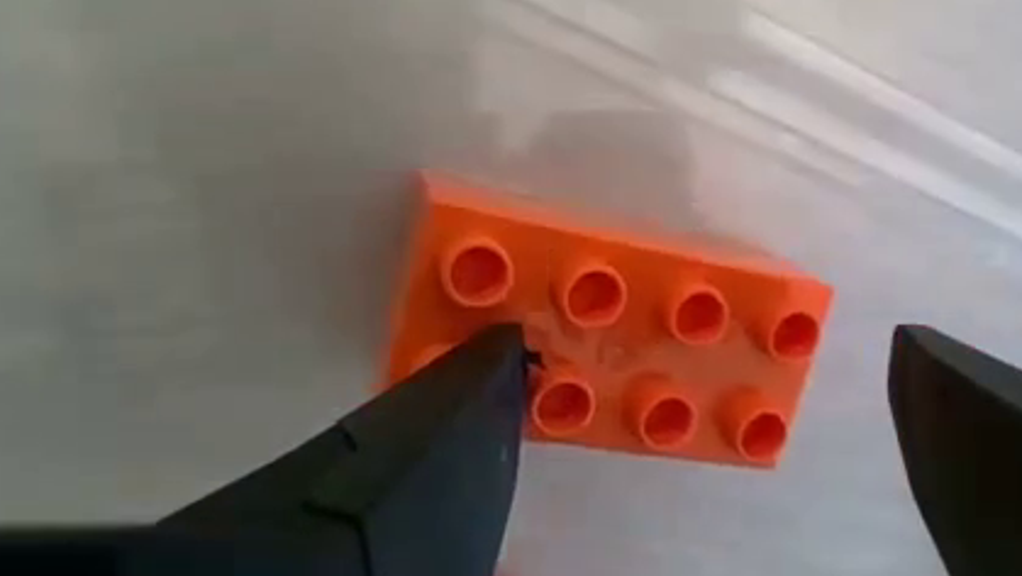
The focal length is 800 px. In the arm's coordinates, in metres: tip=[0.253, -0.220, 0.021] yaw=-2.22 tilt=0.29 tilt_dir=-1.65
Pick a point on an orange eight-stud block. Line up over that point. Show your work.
Orange eight-stud block: pixel (652, 325)
Spot straight below the gripper: (690, 363)
Offset right in the image: about -0.005 m
Offset up in the image: about 0.006 m
Image right, in the arm's axes = (cos(yaw), sin(yaw)) = (cos(-2.22), sin(-2.22)) = (-0.605, -0.797)
Image up, in the arm's axes = (-sin(yaw), cos(yaw)) = (0.797, -0.605)
Move = offset right * image right + offset up * image up = -0.005 * (-0.605, -0.797) + 0.006 * (0.797, -0.605) = (0.008, 0.000) m
Target = tip + move = (0.253, -0.220) + (0.008, 0.000) = (0.261, -0.220) m
Distance to move = sqrt(0.008^2 + 0.000^2) = 0.008 m
Lined up before moving (within 0.02 m)? 0.008 < 0.02, so yes
